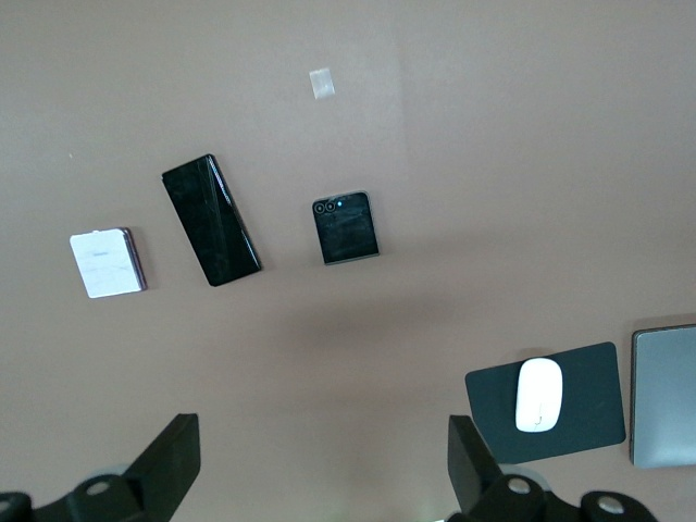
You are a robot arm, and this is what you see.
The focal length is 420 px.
If you cut the photo vertically between the black flip phone near (x=347, y=228) and the slab phone near (x=212, y=220), would the slab phone near (x=212, y=220) be on the left-hand piece?
Options: yes | no
yes
Measuring how far the black flip phone near (x=347, y=228) is from the slab phone near (x=212, y=220), with the tape's end hooked on the black flip phone near (x=347, y=228), which way does the tape run across the photo: left or right?
Options: left | right
left
